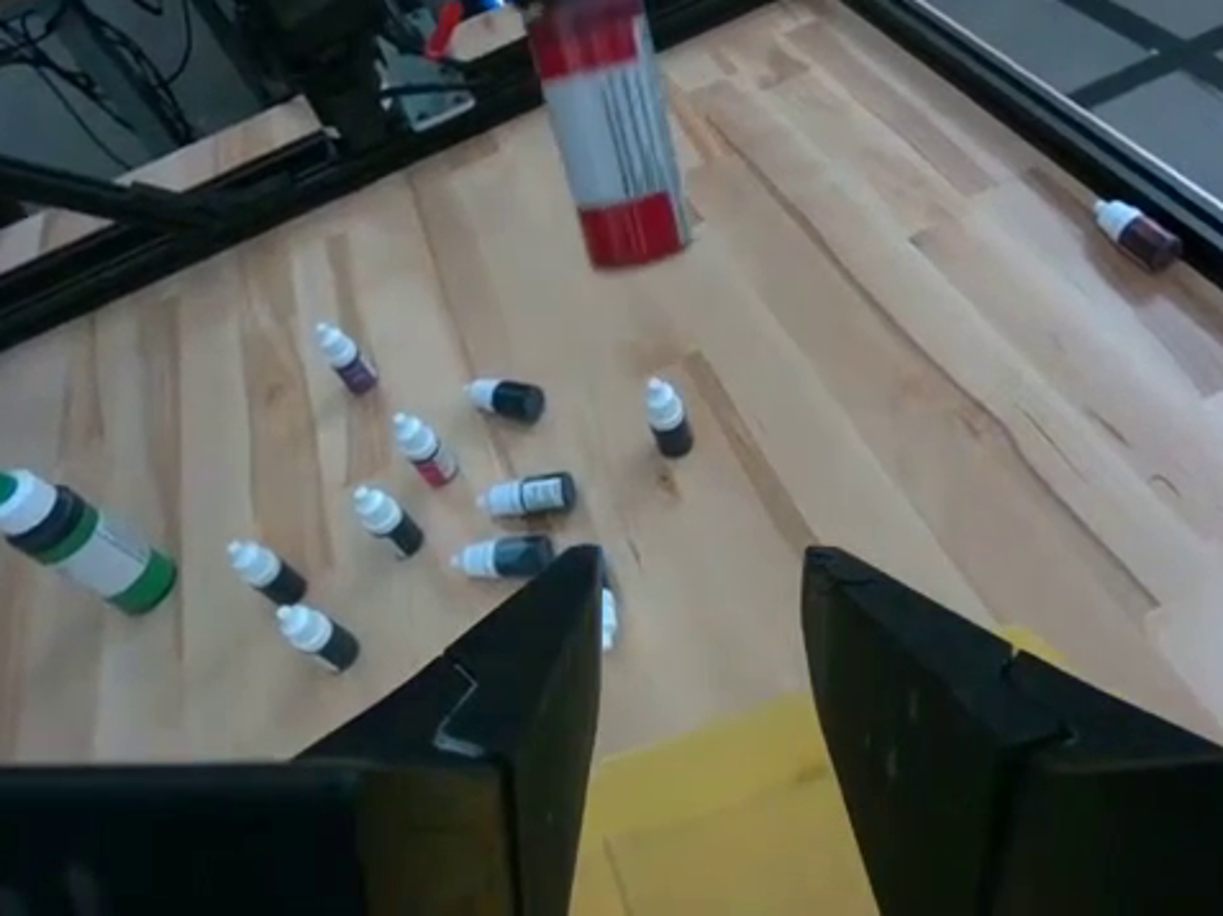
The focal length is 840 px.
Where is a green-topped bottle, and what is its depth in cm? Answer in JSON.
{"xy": [55, 527], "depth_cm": 38.7}
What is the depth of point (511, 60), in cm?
65.3
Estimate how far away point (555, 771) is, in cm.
7.2
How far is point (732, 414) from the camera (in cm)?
42.2
